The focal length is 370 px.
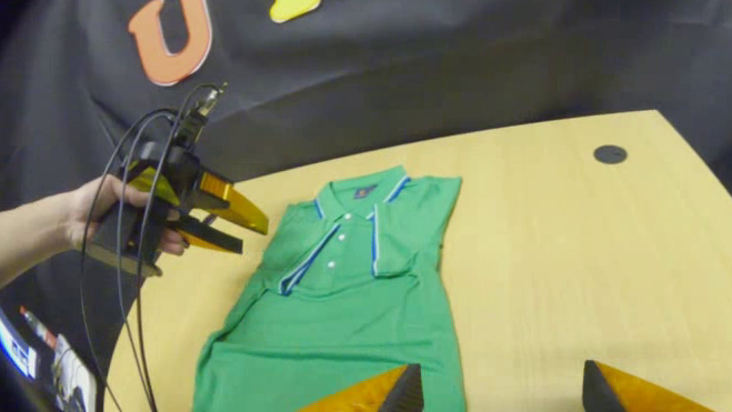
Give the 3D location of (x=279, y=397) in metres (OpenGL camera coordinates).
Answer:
(-0.121, -0.237, -0.351)

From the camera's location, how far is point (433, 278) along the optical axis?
0.387m

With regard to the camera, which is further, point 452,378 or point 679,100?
point 679,100

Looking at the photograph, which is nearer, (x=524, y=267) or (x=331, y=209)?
(x=524, y=267)

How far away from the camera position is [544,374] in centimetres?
24.6

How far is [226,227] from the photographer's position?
762 millimetres

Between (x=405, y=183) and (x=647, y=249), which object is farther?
(x=405, y=183)

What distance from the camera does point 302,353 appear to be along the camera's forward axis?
1.250 ft

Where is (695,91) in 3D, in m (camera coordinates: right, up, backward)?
(0.569, 0.259, -0.410)

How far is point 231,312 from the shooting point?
1.625ft

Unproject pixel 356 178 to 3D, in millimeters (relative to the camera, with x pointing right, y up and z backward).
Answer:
(-20, 58, -671)

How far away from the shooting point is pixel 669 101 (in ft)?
1.483

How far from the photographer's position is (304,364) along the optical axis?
37.5 cm

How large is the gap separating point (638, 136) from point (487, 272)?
0.381m

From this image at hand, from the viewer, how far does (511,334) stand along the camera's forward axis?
11.58 inches

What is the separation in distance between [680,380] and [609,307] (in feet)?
0.361

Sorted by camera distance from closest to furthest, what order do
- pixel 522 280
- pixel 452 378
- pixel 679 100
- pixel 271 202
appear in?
pixel 452 378 < pixel 522 280 < pixel 679 100 < pixel 271 202

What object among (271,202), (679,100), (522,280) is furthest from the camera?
(271,202)

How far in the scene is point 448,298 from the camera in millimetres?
366

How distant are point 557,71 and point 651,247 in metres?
0.394

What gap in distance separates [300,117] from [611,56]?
0.619m

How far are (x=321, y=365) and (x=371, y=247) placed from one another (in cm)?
19.7

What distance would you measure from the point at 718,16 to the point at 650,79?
0.675 feet
